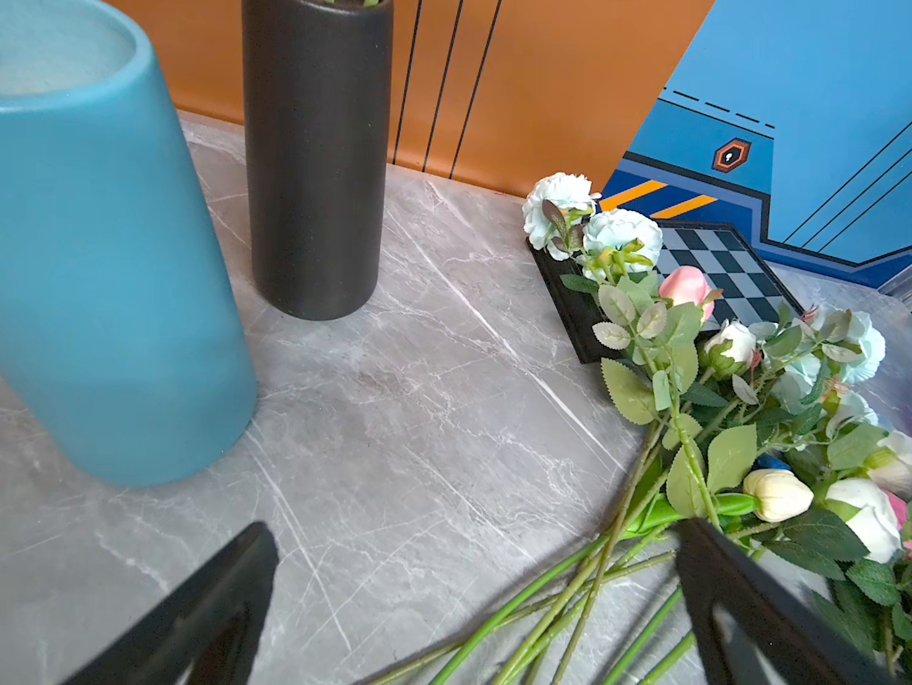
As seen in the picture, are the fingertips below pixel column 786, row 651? no
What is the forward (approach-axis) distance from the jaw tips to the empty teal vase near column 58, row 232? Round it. ~2 in
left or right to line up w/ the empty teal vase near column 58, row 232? left
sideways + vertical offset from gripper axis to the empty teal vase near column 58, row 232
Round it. left by 5 in; up by 2 in
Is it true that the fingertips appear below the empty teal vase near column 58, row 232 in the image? yes
